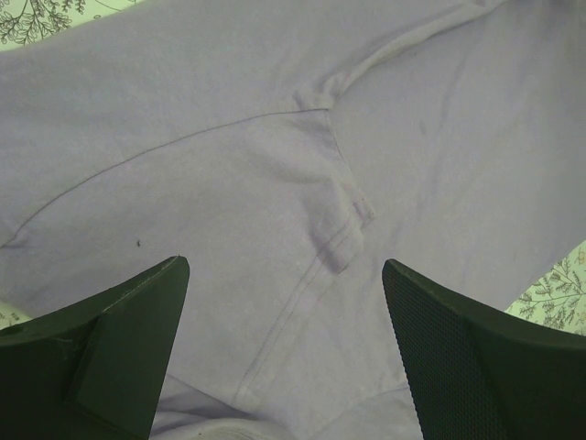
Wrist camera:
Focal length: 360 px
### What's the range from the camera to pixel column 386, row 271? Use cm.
14.4 centimeters.

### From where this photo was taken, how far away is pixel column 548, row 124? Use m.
0.343 meters.

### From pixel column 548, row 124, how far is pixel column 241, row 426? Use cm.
38.1 centimeters.

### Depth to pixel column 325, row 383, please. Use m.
0.275 meters.

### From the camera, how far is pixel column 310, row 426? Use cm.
27.4 centimeters.

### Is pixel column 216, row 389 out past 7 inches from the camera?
Yes.

